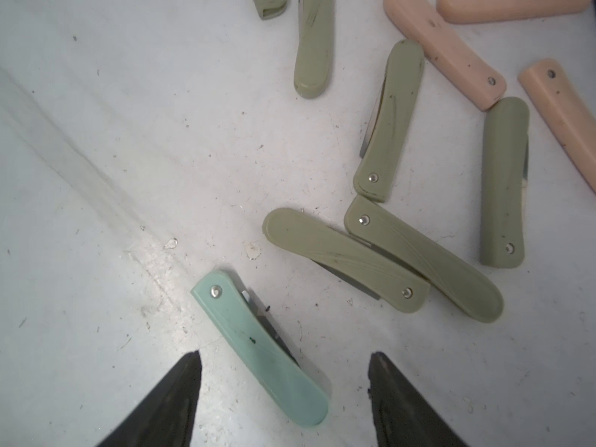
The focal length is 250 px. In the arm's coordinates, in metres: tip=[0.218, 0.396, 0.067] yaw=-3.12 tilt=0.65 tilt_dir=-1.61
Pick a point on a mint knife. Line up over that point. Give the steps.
Mint knife: at (259, 348)
Going straight down, the gripper lands at: (281, 334)
Gap right in the picture ≈ -0.012 m
Gap up in the picture ≈ -0.008 m
Picture right, in the arm's axes = (cos(yaw), sin(yaw)) = (cos(-3.12), sin(-3.12)) = (-1.000, -0.022)
Picture up, in the arm's axes = (-sin(yaw), cos(yaw)) = (0.022, -1.000)
Move = gap right × picture right + gap up × picture up = -0.012 × (-1.000, -0.022) + (-0.008) × (0.022, -1.000) = (0.012, 0.008) m
Goal = tip + move = (0.218, 0.396) + (0.012, 0.008) = (0.230, 0.404) m
Length of the move = √(0.012² + 0.008²) = 0.014 m
Lined up to begin with (within 0.02 m)? 0.014 < 0.02, so yes
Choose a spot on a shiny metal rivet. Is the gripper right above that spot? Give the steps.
Shiny metal rivet: at (215, 291)
Going straight down, the gripper lands at: (281, 334)
Gap right in the picture ≈ -0.039 m
Gap up in the picture ≈ 0.022 m
Picture right, in the arm's axes = (cos(yaw), sin(yaw)) = (cos(-3.12), sin(-3.12)) = (-1.000, -0.022)
Picture up, in the arm's axes = (-sin(yaw), cos(yaw)) = (0.022, -1.000)
Move = gap right × picture right + gap up × picture up = -0.039 × (-1.000, -0.022) + 0.022 × (0.022, -1.000) = (0.039, -0.021) m
Goal = tip + move = (0.218, 0.396) + (0.039, -0.021) = (0.257, 0.375) m
Length of the move = √(0.039² + (-0.021)²) = 0.044 m
Lined up (within 0.02 m)? 0.044 ≥ 0.02, so no
